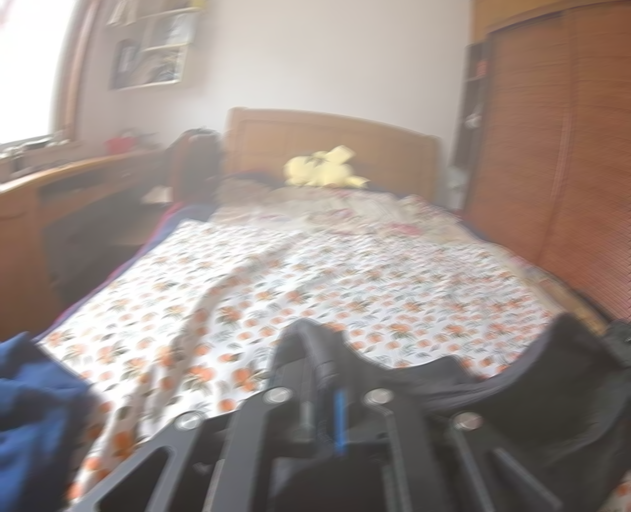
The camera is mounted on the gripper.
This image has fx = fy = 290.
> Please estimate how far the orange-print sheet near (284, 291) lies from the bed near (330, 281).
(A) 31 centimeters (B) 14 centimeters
B
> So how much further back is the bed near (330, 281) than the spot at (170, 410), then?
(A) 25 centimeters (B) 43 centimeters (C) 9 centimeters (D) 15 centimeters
B
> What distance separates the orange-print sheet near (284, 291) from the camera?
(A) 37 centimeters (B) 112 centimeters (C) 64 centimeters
C
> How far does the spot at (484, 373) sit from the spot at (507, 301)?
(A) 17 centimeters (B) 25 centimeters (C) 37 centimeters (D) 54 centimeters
C
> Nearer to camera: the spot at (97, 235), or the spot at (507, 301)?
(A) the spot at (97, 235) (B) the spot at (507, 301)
B
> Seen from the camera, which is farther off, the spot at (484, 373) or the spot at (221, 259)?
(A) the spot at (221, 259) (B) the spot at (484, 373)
A
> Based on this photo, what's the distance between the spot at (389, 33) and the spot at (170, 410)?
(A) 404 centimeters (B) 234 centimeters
B
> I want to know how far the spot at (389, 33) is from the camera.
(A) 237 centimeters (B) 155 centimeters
B
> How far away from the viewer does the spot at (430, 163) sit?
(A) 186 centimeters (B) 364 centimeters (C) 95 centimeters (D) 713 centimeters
A
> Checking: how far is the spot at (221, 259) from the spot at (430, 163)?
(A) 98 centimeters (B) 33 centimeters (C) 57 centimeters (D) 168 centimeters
D
